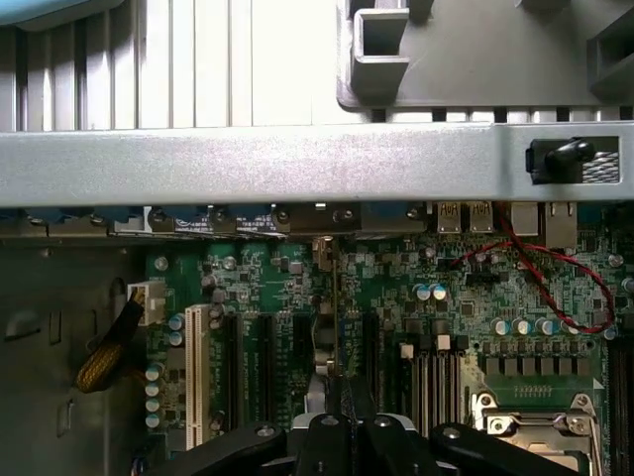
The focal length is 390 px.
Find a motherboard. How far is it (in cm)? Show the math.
Pixel: (452, 337)
Edges: (162, 322), (613, 341)
Size in the image = √((613 - 162)² + (341 - 322)²) = 451 px
True size ≈ 26.9 cm
Distance from the camera = focal length · true size / size in the image = 390 · 26.9 / 451 = 23.3 cm
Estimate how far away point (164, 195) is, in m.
0.083
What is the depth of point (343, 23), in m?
0.253
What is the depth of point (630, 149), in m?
0.082
